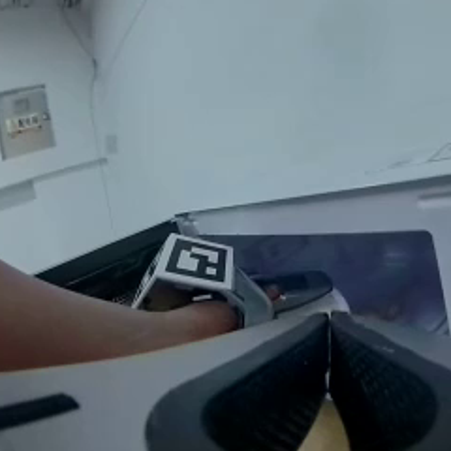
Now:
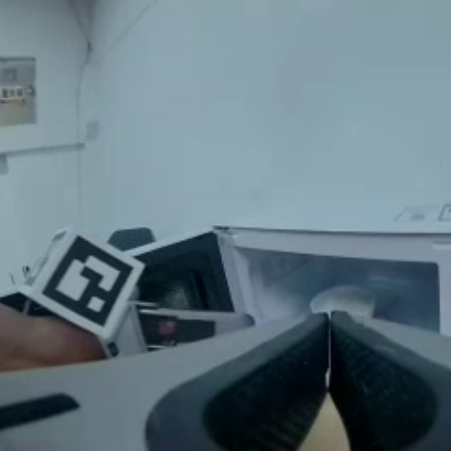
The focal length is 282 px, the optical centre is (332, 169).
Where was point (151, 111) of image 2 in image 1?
[158, 113]
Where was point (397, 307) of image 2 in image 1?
[416, 287]
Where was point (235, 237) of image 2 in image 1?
[199, 223]
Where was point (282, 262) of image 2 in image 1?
[276, 248]
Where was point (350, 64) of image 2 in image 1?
[340, 21]
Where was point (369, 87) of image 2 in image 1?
[364, 41]
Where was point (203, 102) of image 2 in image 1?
[203, 93]
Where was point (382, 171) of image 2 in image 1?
[393, 133]
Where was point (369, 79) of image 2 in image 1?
[363, 33]
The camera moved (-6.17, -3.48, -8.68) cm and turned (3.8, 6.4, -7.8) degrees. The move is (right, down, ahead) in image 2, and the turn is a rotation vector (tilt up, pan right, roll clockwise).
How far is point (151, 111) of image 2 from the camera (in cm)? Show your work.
Same point in image 1: (158, 113)
Lens distortion: too large to triangulate
Depth by eye ≈ 137.1 cm
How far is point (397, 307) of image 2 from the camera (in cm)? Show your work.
Same point in image 1: (416, 287)
Lens distortion: too large to triangulate
Depth by eye ≈ 44.7 cm
